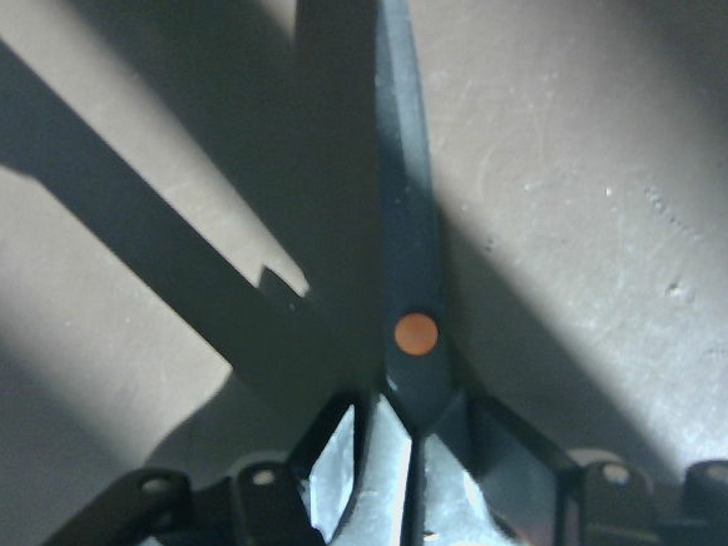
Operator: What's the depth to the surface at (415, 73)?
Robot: 5.1in
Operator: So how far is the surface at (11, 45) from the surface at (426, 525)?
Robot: 5.9in
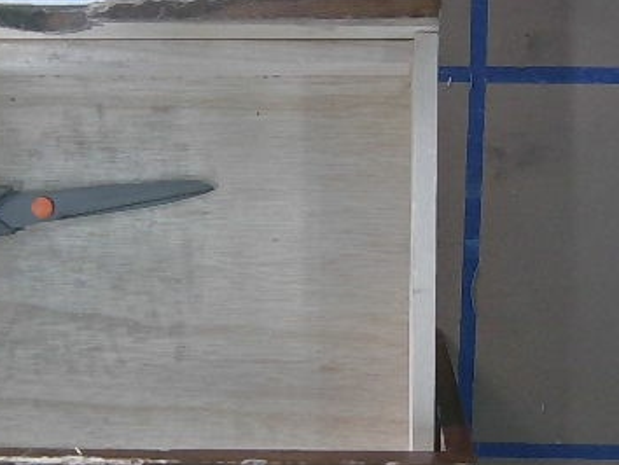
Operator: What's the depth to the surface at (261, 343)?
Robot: 15.0in
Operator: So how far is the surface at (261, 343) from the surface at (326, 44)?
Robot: 5.6in
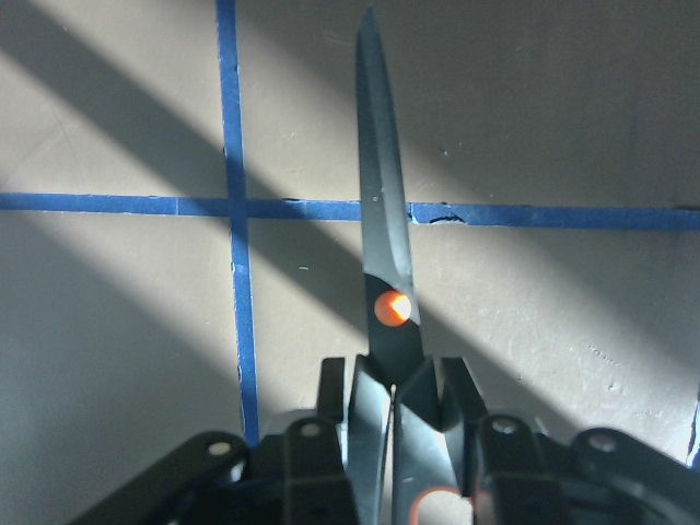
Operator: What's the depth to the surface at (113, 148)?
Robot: 10.7in
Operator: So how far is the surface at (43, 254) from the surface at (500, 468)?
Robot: 11.6in
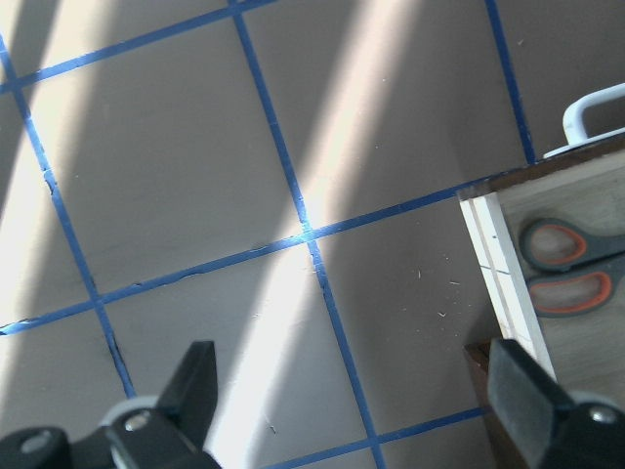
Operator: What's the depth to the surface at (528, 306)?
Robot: 12.2in
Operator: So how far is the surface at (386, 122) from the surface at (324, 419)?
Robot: 12.6in
